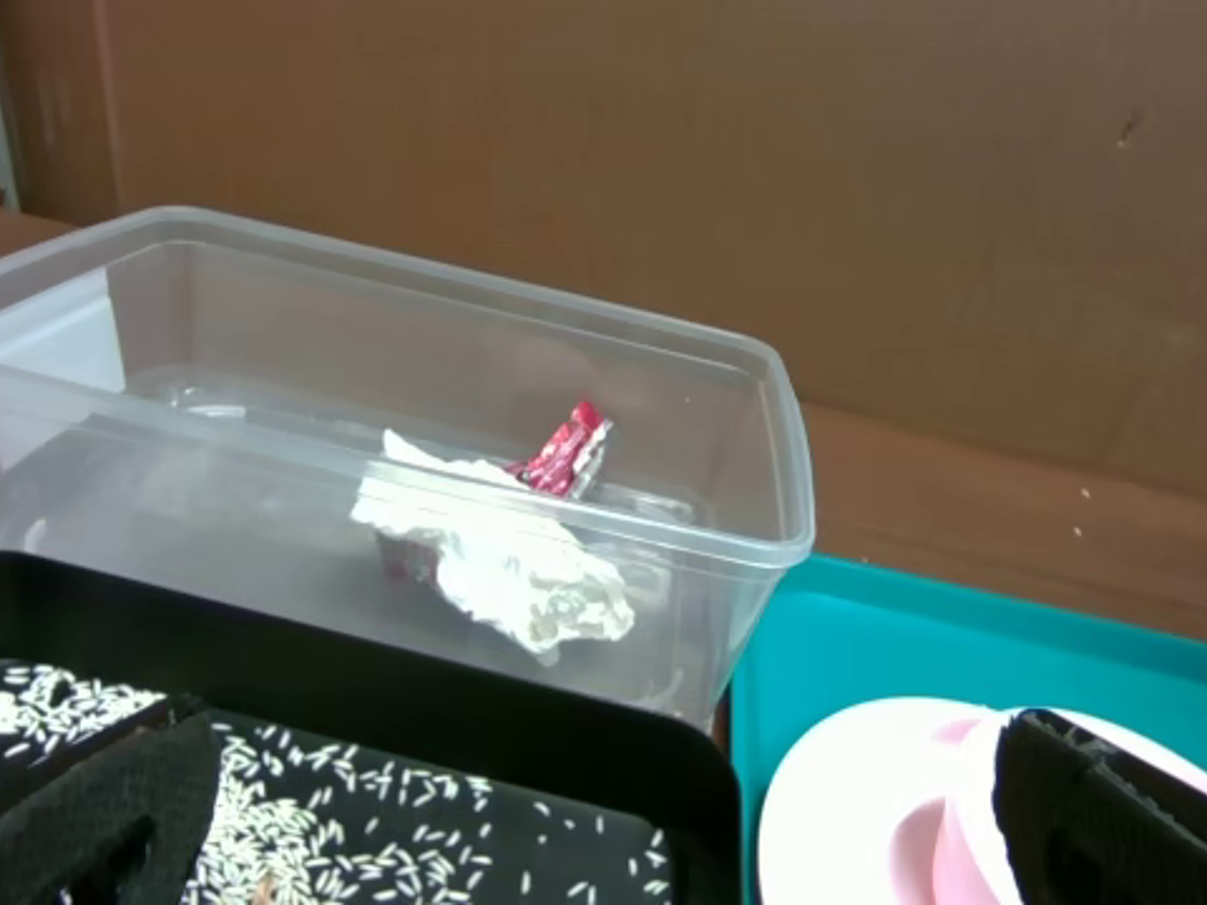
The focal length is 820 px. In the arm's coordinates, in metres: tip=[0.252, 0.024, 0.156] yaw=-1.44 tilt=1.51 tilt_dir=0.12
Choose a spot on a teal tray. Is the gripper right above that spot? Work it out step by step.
Teal tray: pixel (873, 632)
Where the gripper would land: below the picture
Offset right in the picture ≈ 0.167 m
Offset up in the picture ≈ 0.234 m
Picture right, in the arm's axes = (cos(yaw), sin(yaw)) = (cos(-1.44), sin(-1.44)) = (0.130, -0.991)
Picture up, in the arm's axes = (-sin(yaw), cos(yaw)) = (0.991, 0.130)
Move = offset right × picture right + offset up × picture up = 0.167 × (0.130, -0.991) + 0.234 × (0.991, 0.130) = (0.254, -0.135) m
New position = tip + move = (0.252, 0.024) + (0.254, -0.135) = (0.506, -0.111) m
Length of the move = √(0.254² + (-0.135)²) = 0.288 m
Lined up (within 0.02 m)? 0.288 ≥ 0.02, so no
